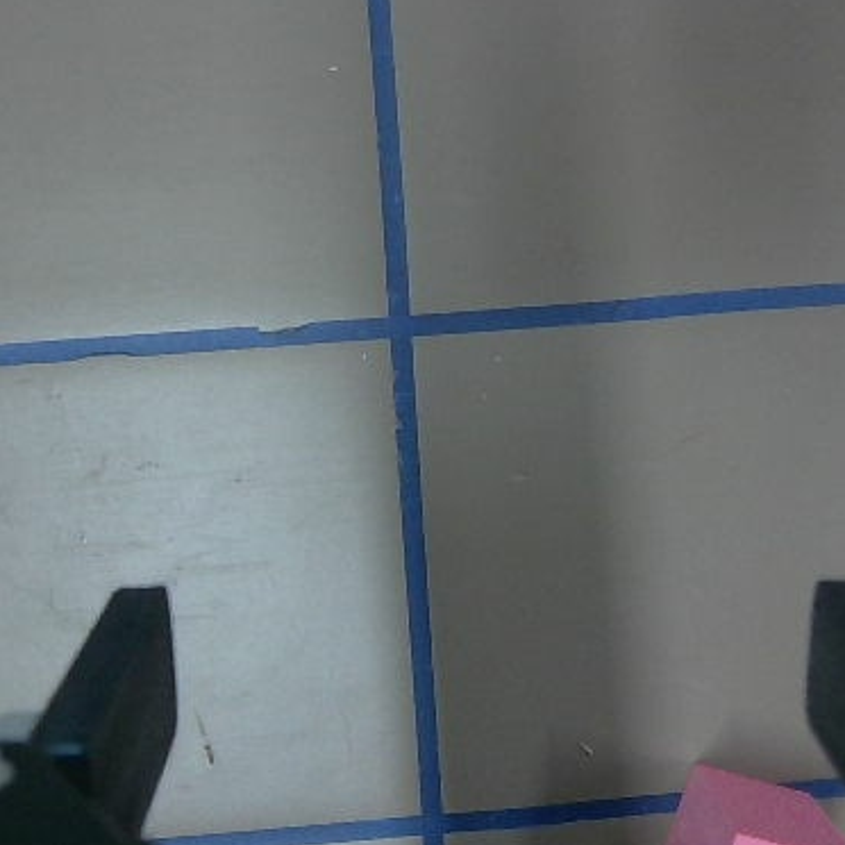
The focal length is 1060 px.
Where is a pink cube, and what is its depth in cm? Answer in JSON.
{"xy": [750, 839], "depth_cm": 44.3}
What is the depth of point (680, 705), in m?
0.501
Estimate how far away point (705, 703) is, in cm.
50.1
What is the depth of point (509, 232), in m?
0.473
